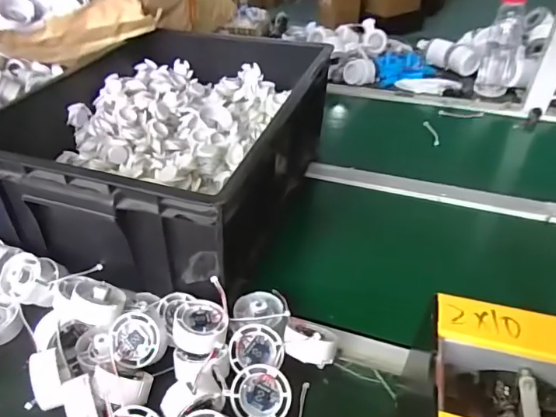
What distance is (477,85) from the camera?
3.417 ft

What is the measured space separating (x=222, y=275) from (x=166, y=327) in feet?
0.258

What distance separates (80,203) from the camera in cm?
45.6

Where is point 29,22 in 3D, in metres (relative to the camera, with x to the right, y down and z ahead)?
(-0.393, -0.292, 0.712)

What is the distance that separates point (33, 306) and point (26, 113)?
9.76 inches

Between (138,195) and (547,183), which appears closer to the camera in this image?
(138,195)

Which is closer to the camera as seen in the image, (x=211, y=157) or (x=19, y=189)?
(x=19, y=189)

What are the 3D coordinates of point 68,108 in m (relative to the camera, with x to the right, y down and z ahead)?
(-0.302, -0.143, 0.643)

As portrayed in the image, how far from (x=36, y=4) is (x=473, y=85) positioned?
34.77 inches

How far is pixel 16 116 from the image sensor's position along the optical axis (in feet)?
1.809

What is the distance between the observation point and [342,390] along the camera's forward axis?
1.451 feet

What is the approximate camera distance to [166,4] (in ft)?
2.804

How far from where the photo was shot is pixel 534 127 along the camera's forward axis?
37.92 inches

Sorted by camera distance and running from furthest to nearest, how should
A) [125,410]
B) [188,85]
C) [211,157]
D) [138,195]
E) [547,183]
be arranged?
[547,183] > [188,85] > [211,157] > [138,195] > [125,410]

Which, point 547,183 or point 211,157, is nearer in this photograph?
point 211,157

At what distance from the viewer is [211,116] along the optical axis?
2.445 feet

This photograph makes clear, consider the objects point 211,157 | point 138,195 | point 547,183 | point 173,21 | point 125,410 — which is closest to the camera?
point 125,410

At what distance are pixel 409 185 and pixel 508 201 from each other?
14.4 centimetres

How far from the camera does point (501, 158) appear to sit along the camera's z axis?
1.020 meters

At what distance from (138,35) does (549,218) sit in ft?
2.295

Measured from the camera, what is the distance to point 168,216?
0.431 meters

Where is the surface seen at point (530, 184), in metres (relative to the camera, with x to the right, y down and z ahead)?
(0.527, -0.047, 1.029)

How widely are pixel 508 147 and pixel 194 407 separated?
0.875m
